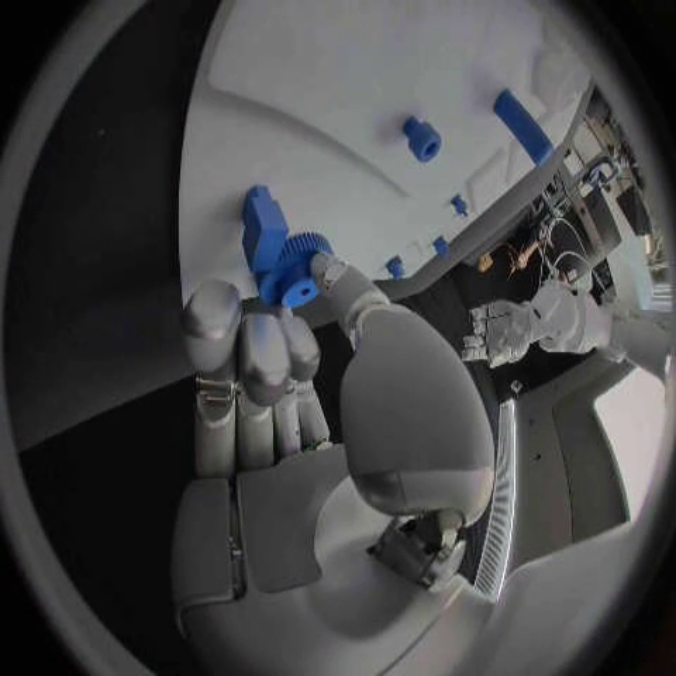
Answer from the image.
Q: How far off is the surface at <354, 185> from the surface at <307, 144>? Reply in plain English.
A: It's about 4.0cm.
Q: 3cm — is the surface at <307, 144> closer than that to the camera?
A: No.
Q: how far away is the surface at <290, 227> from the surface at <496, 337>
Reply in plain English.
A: Estimated: 33.9cm.
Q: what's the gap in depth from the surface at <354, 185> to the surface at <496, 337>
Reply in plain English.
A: Looks like 15.3cm.
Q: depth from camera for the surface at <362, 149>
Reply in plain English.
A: I'd estimate 7.4cm.
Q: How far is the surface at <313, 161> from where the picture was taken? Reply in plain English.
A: Around 7.3cm.
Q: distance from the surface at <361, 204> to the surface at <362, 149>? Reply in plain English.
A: Just about 4.1cm.
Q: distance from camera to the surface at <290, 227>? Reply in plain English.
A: I'd say 10.4cm.
